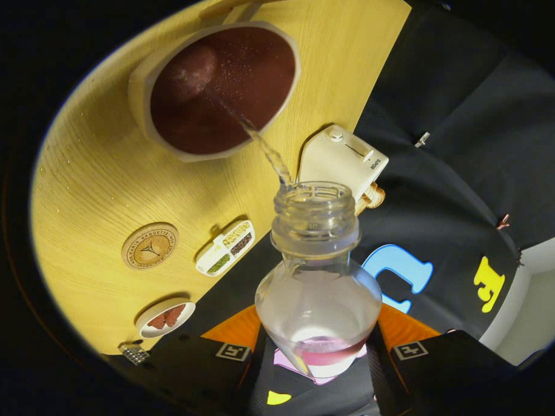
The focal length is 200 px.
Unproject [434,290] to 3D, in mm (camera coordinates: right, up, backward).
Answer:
(635, -404, -568)

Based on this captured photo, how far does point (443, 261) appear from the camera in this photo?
2.013ft

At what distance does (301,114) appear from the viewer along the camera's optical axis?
1.032 feet

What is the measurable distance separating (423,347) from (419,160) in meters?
1.071

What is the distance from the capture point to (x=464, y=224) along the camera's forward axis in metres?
0.671

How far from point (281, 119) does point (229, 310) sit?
651 mm

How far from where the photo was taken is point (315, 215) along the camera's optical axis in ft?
0.239

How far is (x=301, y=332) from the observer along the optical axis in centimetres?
7.5

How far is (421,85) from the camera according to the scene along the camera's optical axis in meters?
0.552

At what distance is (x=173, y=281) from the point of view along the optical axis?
0.320 meters

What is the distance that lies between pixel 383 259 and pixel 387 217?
0.655 ft

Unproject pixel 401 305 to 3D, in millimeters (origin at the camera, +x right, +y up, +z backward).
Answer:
(451, -435, -560)

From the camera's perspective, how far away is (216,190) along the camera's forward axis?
0.287 metres

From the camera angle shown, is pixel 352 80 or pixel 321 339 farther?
pixel 352 80

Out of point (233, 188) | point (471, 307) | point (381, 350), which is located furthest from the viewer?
point (471, 307)

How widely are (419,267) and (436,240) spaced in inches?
6.86

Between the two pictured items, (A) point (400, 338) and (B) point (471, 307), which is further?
(B) point (471, 307)
